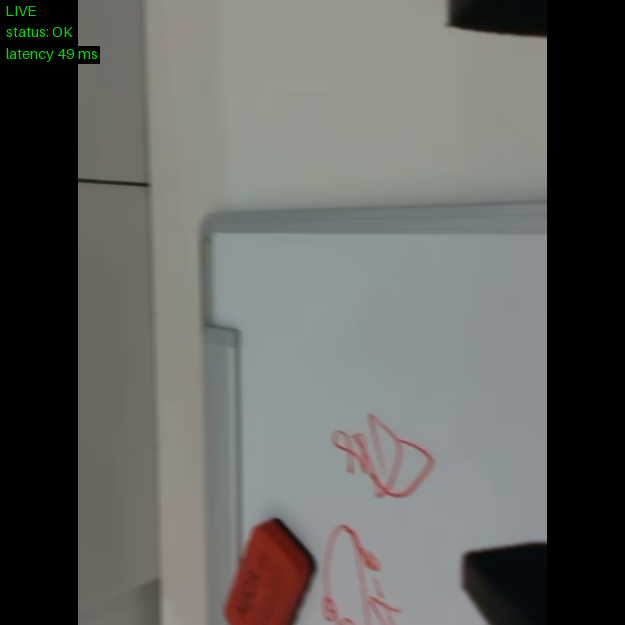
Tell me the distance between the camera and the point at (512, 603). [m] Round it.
0.10 m.
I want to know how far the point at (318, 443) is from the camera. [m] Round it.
Approximately 0.52 m.
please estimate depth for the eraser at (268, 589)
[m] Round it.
Approximately 0.54 m.
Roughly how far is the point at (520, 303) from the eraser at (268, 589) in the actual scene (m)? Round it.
I get 0.30 m.
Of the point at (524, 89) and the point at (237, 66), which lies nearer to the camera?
The point at (524, 89), I think.
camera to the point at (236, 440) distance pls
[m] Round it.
It's about 0.59 m away.
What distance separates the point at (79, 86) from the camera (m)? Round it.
Looks like 0.62 m.
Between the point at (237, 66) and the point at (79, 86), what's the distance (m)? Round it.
My estimate is 0.16 m.
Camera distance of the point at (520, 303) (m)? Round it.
0.40 m.
